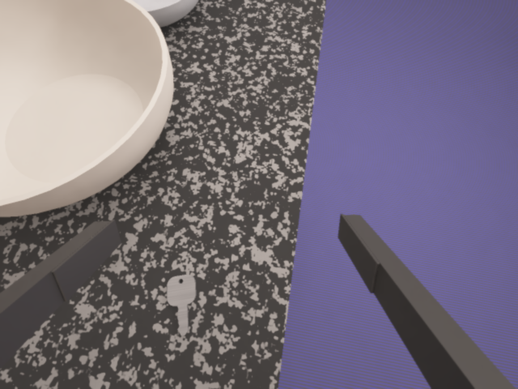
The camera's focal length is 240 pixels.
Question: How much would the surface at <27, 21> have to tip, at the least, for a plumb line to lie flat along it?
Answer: 16°

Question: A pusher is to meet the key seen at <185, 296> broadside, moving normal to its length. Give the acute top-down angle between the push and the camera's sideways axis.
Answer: 11°

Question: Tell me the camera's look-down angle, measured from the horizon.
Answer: 69°

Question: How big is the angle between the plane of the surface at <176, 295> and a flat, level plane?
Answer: 0°

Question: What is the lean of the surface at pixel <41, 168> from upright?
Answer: 90°

